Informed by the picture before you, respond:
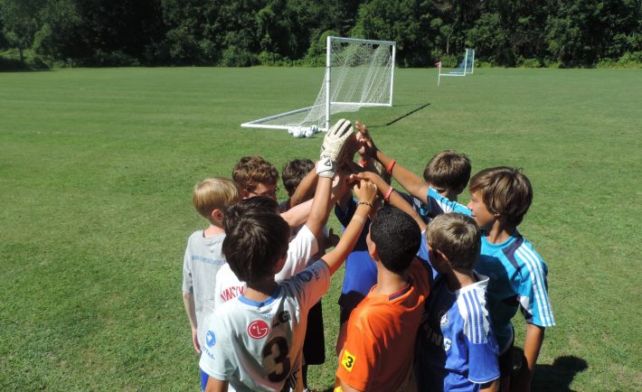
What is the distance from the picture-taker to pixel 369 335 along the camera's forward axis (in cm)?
209

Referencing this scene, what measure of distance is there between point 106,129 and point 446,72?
126ft

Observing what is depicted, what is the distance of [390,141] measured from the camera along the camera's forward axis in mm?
12594

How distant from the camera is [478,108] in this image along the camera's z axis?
61.0 feet

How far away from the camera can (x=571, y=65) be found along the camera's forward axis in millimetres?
54562

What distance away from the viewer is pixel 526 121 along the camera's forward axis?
15453 mm

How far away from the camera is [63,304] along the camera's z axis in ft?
15.6

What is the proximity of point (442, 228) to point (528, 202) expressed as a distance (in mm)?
678

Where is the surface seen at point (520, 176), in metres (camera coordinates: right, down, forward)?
(1.14, -0.11, 2.66)

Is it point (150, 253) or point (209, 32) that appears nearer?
point (150, 253)

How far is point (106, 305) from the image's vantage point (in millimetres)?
4742

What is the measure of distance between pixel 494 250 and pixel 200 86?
2960 cm

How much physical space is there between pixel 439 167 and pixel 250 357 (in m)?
1.83

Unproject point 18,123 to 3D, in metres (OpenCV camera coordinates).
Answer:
(-10.33, -2.49, 15.88)

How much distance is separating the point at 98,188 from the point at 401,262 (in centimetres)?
804

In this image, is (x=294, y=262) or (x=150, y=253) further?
(x=150, y=253)

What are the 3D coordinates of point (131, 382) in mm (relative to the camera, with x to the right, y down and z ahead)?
(-1483, 1462, 3643)

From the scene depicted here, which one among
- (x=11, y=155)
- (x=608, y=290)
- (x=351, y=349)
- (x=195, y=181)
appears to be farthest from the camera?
(x=11, y=155)

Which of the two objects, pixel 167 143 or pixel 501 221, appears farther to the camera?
pixel 167 143

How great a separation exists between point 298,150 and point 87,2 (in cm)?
7006

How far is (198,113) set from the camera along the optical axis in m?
18.0

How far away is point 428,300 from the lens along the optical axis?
2.54m

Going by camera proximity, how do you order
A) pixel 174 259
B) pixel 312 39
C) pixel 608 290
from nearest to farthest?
pixel 608 290 < pixel 174 259 < pixel 312 39
